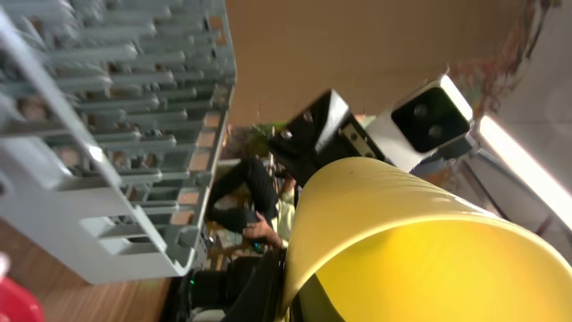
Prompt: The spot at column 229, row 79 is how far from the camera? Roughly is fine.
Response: 62 centimeters or so.

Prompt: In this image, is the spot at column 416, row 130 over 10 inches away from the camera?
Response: no

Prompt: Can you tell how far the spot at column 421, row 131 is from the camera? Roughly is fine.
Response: Roughly 21 centimeters from the viewpoint.

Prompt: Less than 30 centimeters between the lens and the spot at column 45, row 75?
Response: yes

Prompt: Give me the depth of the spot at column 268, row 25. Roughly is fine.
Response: It's roughly 74 centimeters from the lens.

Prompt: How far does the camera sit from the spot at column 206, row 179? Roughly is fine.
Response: It's roughly 42 centimeters from the lens.

